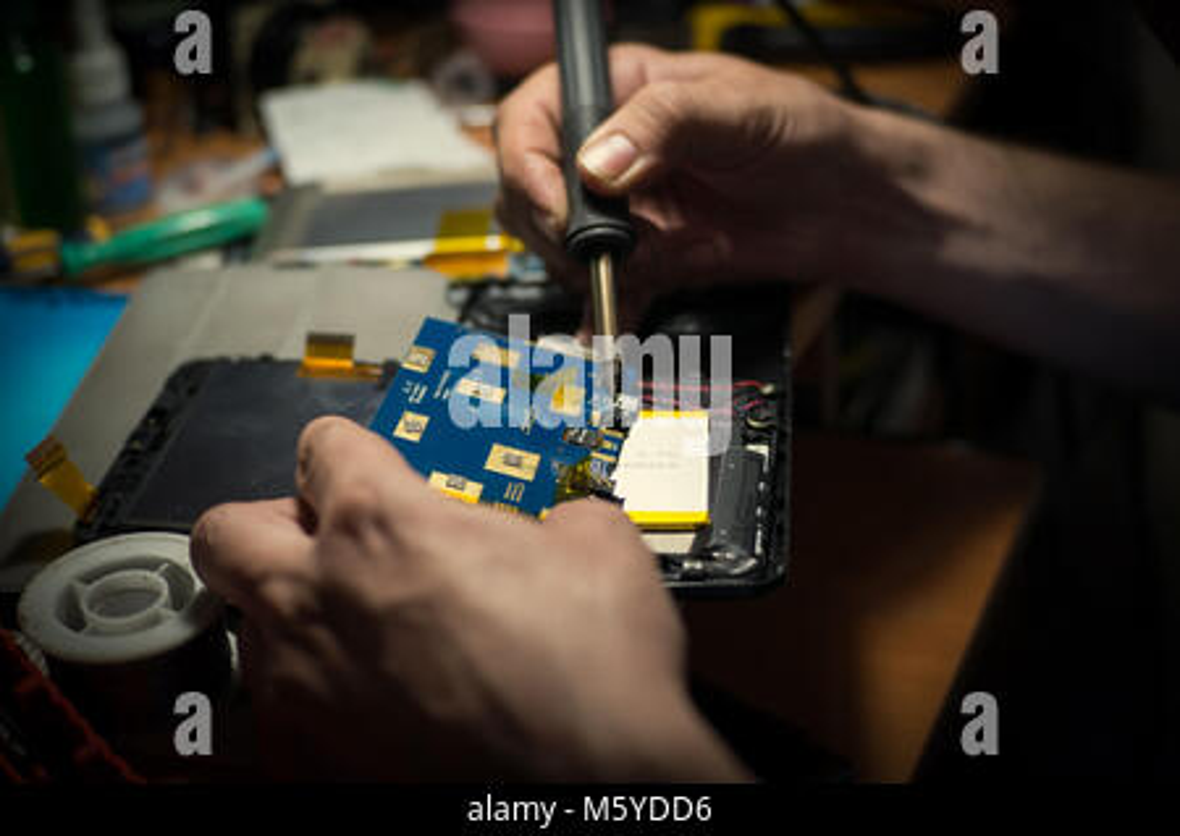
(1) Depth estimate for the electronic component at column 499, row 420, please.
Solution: 41.9 cm
